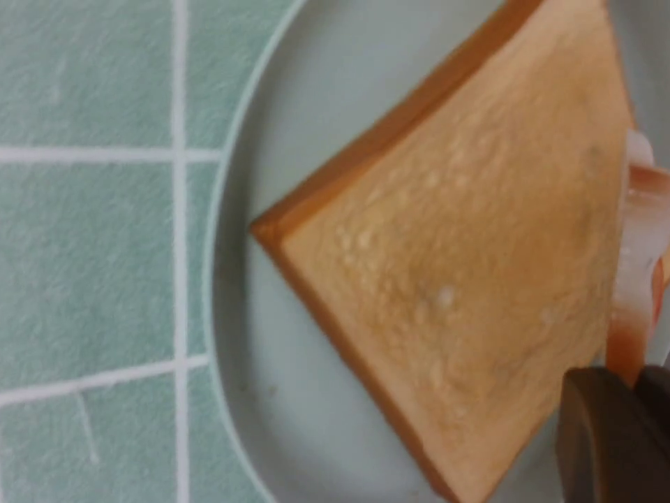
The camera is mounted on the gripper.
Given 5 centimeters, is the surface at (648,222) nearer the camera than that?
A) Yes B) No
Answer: B
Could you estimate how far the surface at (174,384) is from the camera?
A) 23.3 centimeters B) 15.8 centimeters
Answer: B
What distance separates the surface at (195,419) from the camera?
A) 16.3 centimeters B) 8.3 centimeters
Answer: A
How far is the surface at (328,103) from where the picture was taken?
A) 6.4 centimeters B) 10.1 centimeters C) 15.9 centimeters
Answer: C
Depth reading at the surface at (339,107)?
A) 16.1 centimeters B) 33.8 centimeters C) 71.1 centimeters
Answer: A
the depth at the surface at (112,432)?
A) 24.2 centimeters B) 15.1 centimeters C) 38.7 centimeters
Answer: B
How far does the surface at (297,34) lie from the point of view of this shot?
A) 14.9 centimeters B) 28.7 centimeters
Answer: A
